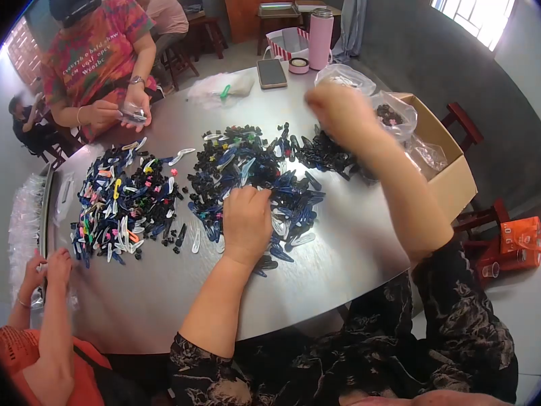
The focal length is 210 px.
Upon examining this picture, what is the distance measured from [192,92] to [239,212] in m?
0.442

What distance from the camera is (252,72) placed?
0.547 meters

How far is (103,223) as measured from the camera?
1.193ft

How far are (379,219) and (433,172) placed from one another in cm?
44.8

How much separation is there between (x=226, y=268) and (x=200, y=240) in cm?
10.7

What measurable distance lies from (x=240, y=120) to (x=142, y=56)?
47.3 cm

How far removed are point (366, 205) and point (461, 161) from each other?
1.672ft

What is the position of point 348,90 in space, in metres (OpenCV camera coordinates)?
(0.096, -0.142, 0.220)

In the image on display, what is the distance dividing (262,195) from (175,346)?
295 millimetres

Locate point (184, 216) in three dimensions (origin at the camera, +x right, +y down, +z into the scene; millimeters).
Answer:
(-174, 26, 395)

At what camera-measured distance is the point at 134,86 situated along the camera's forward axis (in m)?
0.439

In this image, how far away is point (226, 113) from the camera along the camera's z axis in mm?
489

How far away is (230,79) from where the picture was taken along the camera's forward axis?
1.715ft

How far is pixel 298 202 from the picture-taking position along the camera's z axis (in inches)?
15.09

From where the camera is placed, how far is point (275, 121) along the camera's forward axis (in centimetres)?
47.3

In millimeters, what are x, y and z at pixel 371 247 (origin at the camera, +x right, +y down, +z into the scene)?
(222, 98, 412)

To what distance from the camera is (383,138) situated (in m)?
0.226

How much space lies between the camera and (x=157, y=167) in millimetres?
440
